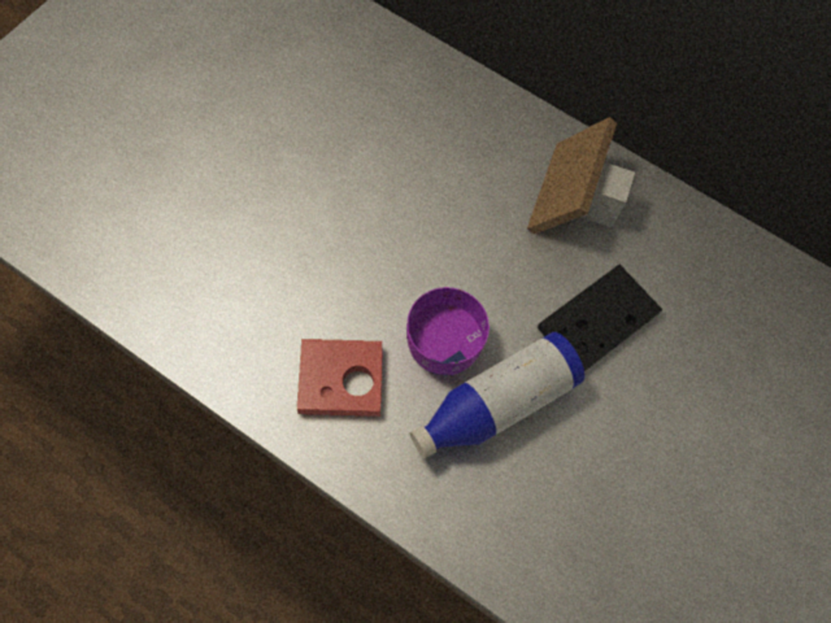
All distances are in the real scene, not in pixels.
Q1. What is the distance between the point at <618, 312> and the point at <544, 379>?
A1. 14 cm

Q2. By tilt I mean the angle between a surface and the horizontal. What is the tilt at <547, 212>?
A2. 59°

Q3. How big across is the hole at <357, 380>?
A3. 3 cm

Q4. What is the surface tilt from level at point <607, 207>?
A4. 90°

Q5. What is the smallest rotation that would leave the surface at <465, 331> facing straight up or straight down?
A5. 0°

